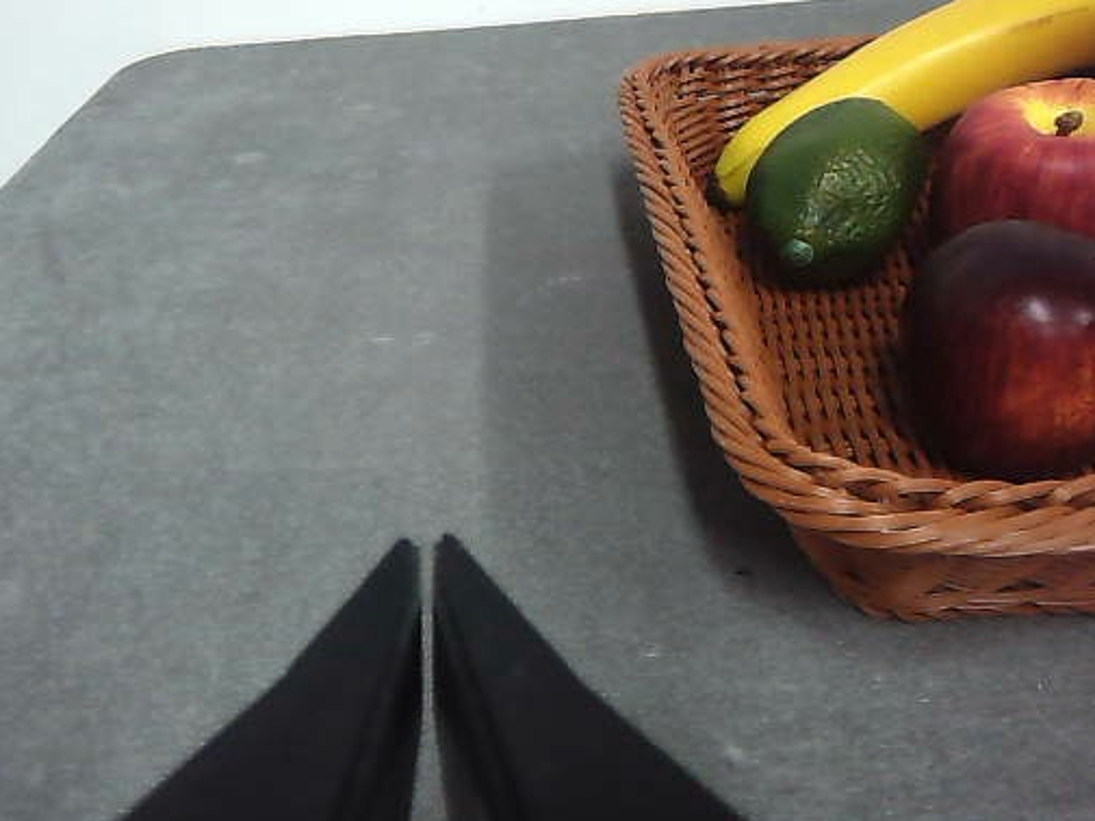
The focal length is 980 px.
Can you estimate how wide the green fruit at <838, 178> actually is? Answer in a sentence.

It measures about 2.6 inches.

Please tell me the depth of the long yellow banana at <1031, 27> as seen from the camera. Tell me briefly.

14.5 inches from the camera.

